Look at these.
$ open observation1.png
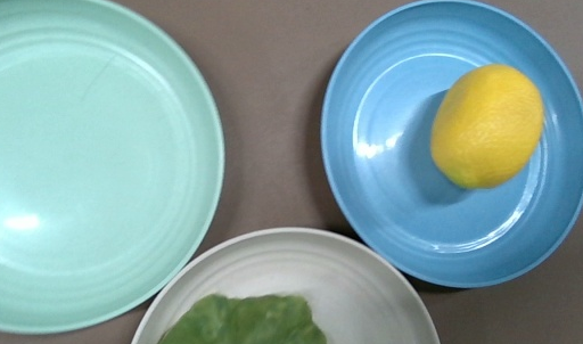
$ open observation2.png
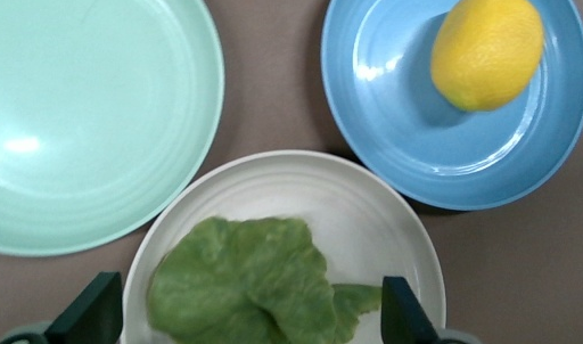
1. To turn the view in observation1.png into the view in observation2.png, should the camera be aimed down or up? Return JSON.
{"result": "down"}
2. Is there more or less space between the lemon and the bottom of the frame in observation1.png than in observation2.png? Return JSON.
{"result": "less"}
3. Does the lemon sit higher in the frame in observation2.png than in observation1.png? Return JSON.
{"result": "yes"}
